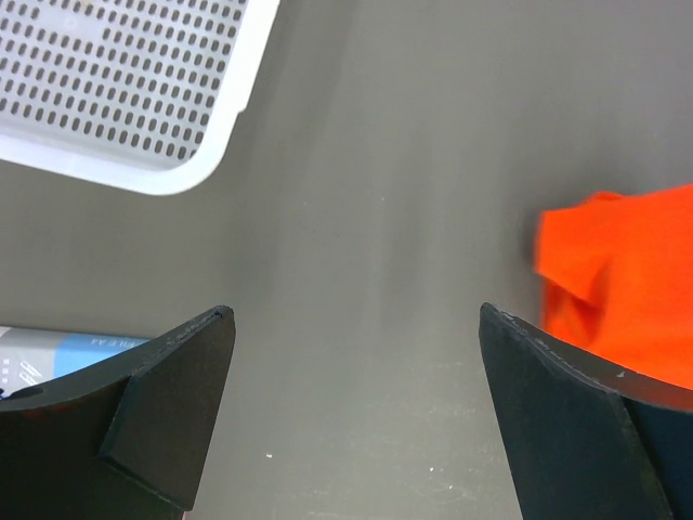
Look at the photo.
Q1. What's the camera depth reading for the basket at 108,87?
A1. 0.340 metres

Q2. is point 80,57 closer than 0.17 metres to the camera
A2. no

Q3. What's the distance from my viewpoint to point 578,477?
A3. 0.081 metres

Q4. How much more remote from the camera is point 445,203 than point 646,485?
A4. 0.296 metres

Q5. How far is point 604,295 from where the picture was taken?
A5. 0.294 metres

Q6. Distance, point 578,477 to the basket at 108,87?
A6. 0.398 metres

